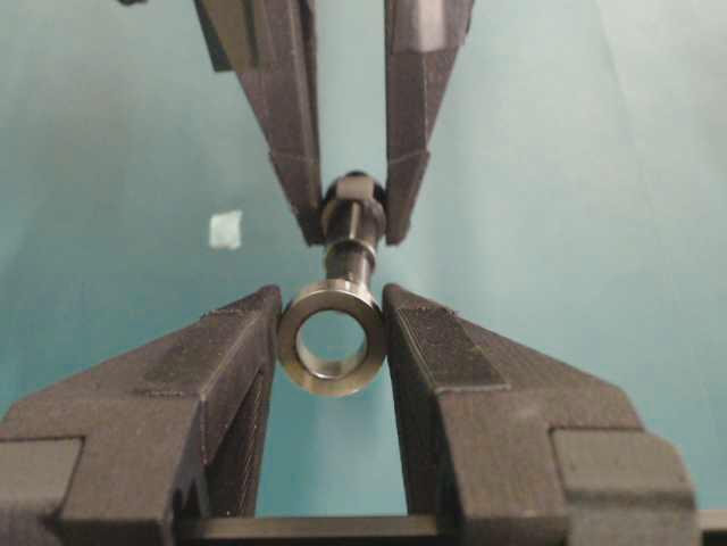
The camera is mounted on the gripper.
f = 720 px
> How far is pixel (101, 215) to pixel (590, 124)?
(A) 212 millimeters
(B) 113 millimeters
A
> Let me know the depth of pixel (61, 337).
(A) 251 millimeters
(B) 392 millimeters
A
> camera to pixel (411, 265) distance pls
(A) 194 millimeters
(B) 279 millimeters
B
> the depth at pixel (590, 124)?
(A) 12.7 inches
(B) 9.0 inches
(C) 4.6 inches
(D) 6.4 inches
A
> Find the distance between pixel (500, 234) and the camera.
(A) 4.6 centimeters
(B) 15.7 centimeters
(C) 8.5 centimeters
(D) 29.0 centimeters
D
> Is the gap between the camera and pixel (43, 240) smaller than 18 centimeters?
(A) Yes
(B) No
B
